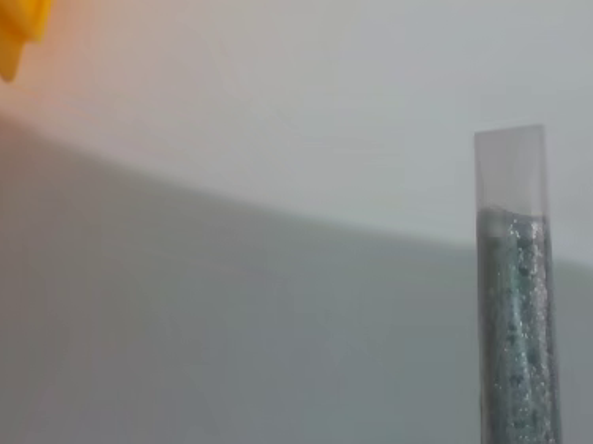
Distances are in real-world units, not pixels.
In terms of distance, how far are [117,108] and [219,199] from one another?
4.6 centimetres

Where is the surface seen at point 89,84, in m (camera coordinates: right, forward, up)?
(-0.066, 0.309, 0.044)

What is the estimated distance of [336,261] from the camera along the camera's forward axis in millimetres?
280

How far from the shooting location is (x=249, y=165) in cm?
29.4

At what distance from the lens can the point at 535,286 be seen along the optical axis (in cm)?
27.0

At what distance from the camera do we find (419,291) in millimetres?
274

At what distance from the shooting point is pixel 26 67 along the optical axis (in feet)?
1.030

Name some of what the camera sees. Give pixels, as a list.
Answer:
- glue (517, 406)

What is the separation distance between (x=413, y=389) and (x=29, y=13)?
0.149m

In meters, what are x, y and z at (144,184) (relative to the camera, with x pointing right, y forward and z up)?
(-0.046, 0.295, 0.012)

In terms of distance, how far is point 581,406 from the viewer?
259mm

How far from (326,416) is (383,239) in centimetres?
5.4

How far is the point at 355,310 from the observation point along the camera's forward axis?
274 mm

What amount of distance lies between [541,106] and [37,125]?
0.156 m

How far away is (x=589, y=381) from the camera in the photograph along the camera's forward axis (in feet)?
0.856
